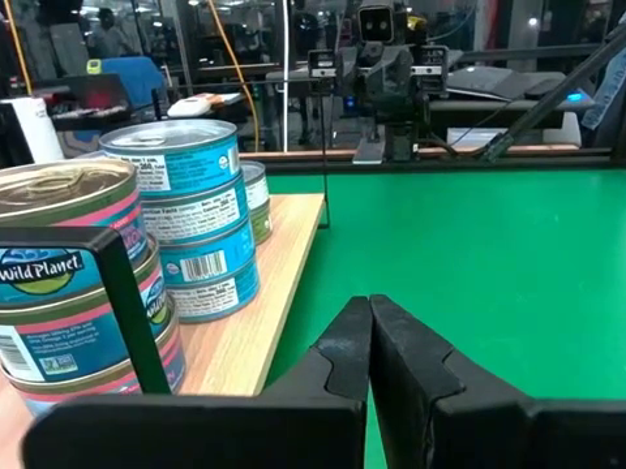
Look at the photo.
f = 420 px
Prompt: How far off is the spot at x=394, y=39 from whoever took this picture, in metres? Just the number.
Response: 0.534

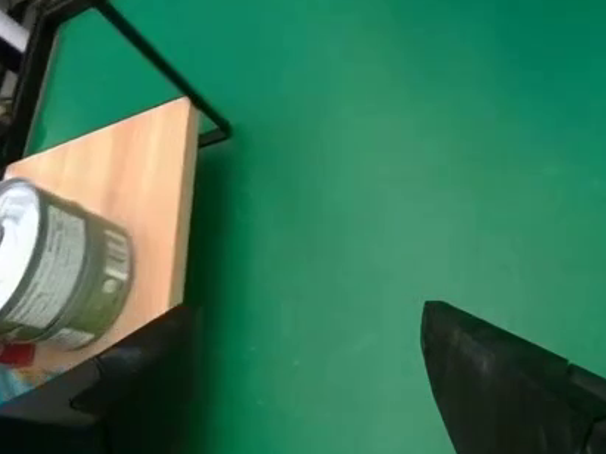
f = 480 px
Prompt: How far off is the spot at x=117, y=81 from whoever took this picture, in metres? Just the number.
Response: 0.428

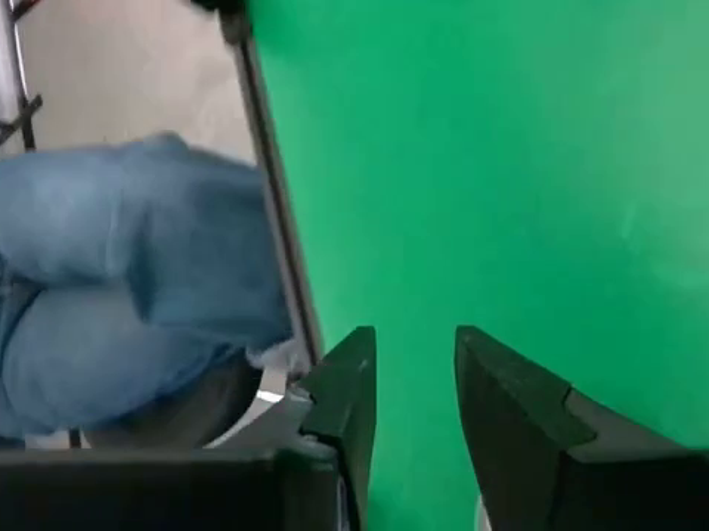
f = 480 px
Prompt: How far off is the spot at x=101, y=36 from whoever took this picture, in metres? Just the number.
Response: 1.718

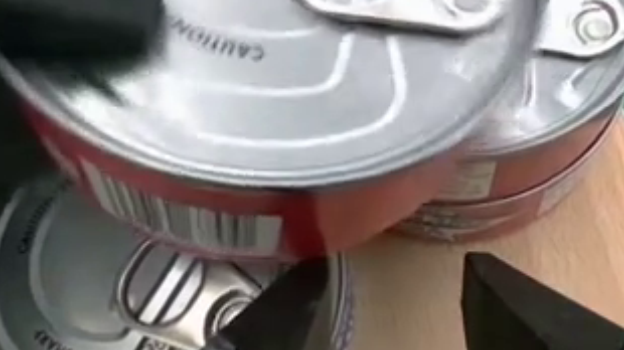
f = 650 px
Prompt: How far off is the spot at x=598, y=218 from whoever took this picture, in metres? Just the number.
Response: 0.184

